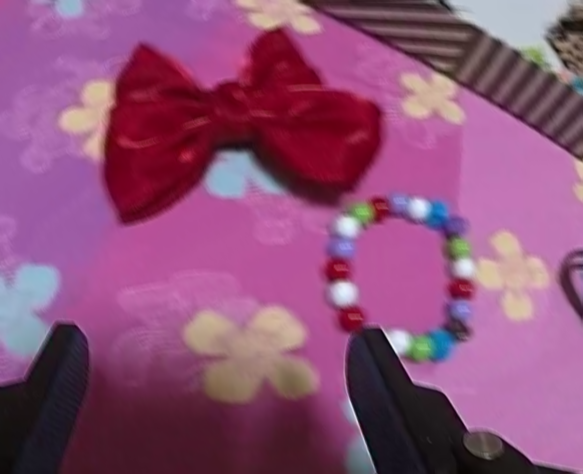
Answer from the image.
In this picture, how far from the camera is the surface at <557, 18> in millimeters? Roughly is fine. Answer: 342
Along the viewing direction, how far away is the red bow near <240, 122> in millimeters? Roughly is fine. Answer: 198
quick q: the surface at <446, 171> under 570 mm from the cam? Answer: Yes
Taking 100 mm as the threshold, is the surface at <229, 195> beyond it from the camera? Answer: Yes
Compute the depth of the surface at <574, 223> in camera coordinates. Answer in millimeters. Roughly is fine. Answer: 247
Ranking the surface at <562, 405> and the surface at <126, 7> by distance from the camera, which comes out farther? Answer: surface at <126, 7>
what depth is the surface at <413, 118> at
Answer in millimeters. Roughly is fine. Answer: 251
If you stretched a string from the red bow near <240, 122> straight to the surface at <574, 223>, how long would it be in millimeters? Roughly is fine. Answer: 172
